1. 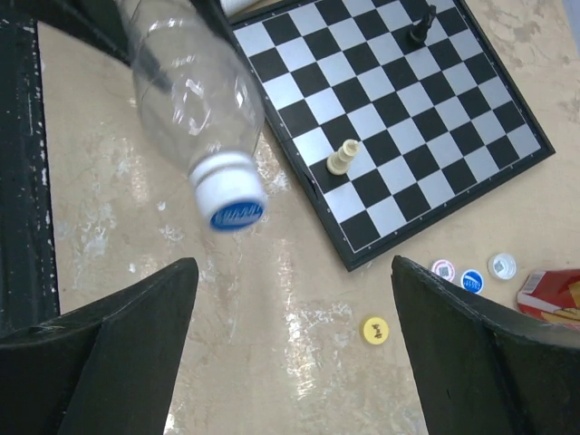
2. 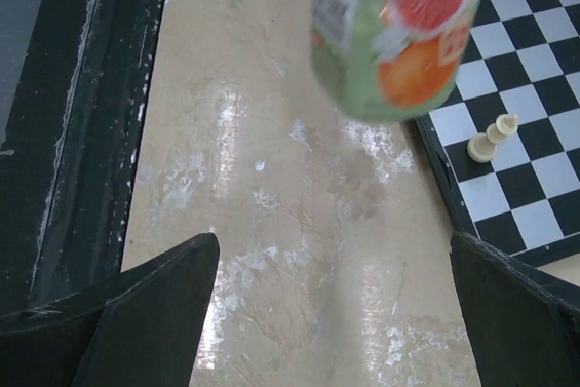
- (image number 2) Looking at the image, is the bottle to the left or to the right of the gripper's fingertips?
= right
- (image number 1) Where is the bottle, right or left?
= left
